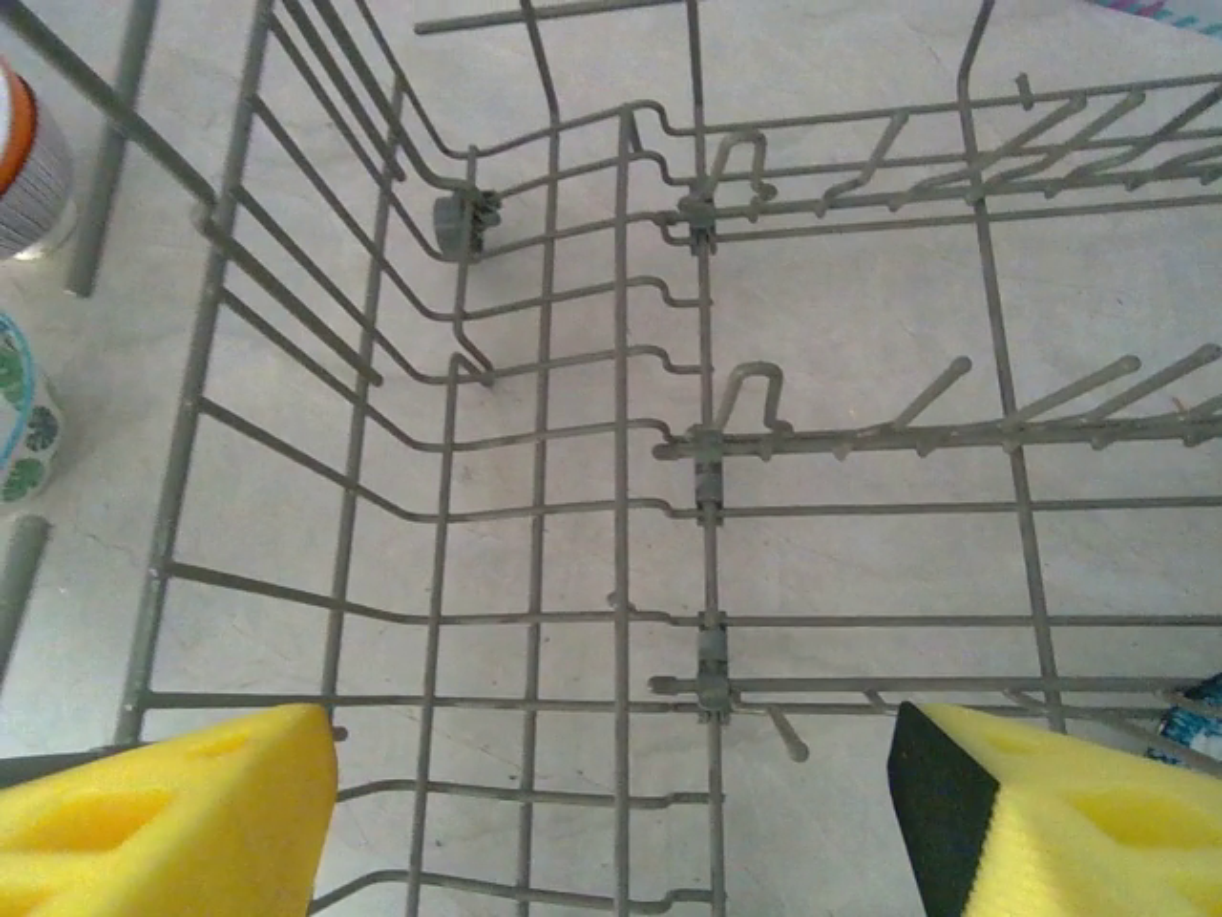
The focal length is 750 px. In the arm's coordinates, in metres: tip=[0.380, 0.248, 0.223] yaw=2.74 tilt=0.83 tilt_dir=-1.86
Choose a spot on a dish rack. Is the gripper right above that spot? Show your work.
Dish rack: at (694, 195)
Spot straight below the gripper: (685, 746)
Gap right in the picture ≈ 0.016 m
Gap up in the picture ≈ 0.215 m
Picture right, in the arm's axes = (cos(yaw), sin(yaw)) = (cos(2.74), sin(2.74)) = (-0.920, 0.391)
Picture up, in the arm's axes = (-sin(yaw), cos(yaw)) = (-0.391, -0.920)
Move = gap right × picture right + gap up × picture up = 0.016 × (-0.920, 0.391) + 0.215 × (-0.391, -0.920) = (-0.099, -0.192) m
New position = tip + move = (0.380, 0.248) + (-0.099, -0.192) = (0.281, 0.056) m
Distance to move = √((-0.099)² + (-0.192)²) = 0.216 m
Lined up (within 0.02 m)? 0.216 ≥ 0.02, so no
